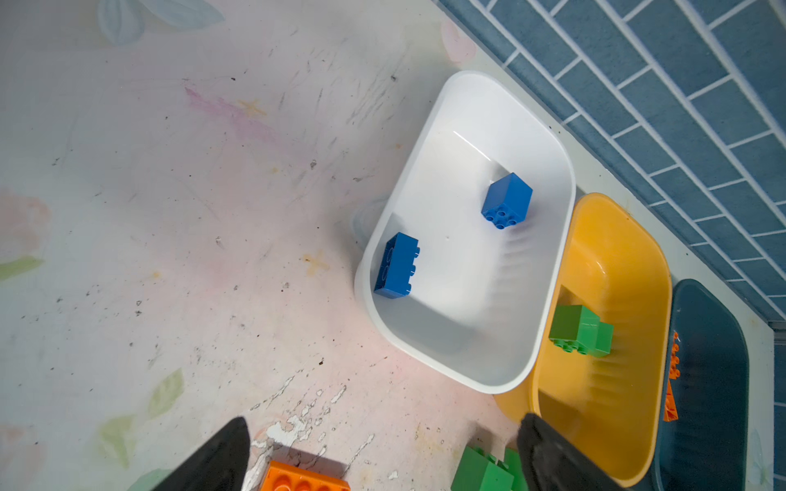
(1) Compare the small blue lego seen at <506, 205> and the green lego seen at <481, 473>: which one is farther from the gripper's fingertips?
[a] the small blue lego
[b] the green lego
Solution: a
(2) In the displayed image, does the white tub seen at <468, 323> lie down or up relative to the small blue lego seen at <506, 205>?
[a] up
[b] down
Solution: b
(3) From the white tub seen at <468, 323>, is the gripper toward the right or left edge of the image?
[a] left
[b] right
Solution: a
